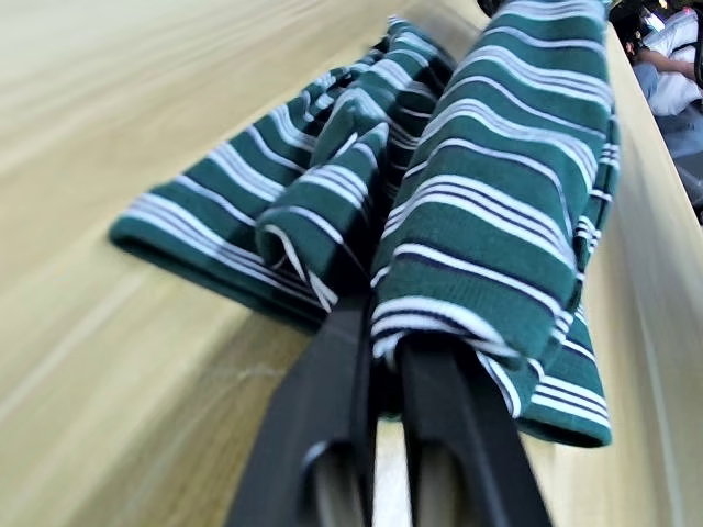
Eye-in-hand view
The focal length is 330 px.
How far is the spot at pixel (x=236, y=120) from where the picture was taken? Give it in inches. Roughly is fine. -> 6
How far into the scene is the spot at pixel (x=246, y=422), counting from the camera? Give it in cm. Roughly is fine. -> 9
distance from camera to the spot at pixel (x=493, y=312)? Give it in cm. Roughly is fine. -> 7
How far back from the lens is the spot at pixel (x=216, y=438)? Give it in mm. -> 86
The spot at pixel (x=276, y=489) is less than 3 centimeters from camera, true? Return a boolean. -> False
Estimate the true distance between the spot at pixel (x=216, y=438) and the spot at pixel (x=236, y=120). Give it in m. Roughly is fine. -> 0.13
